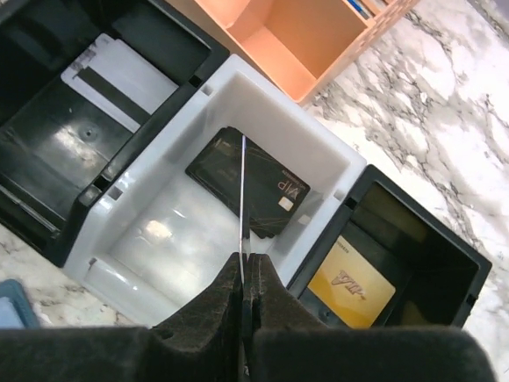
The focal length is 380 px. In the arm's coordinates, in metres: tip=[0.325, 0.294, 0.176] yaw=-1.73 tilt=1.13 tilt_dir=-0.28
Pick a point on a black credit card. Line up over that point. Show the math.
Black credit card: at (278, 191)
Spot straight below the gripper: (205, 282)
Error right in the image ≈ 0.059 m
Error up in the image ≈ 0.076 m
Image right, in the arm's axes = (cos(yaw), sin(yaw)) = (cos(-1.73), sin(-1.73)) = (-0.159, -0.987)
Image up, in the arm's axes = (-sin(yaw), cos(yaw)) = (0.987, -0.159)
Move = error right × image right + error up × image up = 0.059 × (-0.159, -0.987) + 0.076 × (0.987, -0.159) = (0.066, -0.070) m
New position = tip + move = (0.325, 0.294) + (0.066, -0.070) = (0.391, 0.224) m
Distance to move = √(0.066² + (-0.070)²) = 0.096 m
Lined up to begin with (within 0.02 m)? 0.096 ≥ 0.02, so no
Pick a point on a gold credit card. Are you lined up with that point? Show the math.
Gold credit card: at (347, 284)
Spot straight below the gripper: (205, 282)
Error right in the image ≈ 0.122 m
Error up in the image ≈ -0.002 m
Image right, in the arm's axes = (cos(yaw), sin(yaw)) = (cos(-1.73), sin(-1.73)) = (-0.159, -0.987)
Image up, in the arm's axes = (-sin(yaw), cos(yaw)) = (0.987, -0.159)
Move = error right × image right + error up × image up = 0.122 × (-0.159, -0.987) + (-0.002) × (0.987, -0.159) = (-0.021, -0.120) m
New position = tip + move = (0.325, 0.294) + (-0.021, -0.120) = (0.304, 0.174) m
Distance to move = √((-0.021)² + (-0.120)²) = 0.122 m
Lined up (within 0.02 m)? 0.122 ≥ 0.02, so no
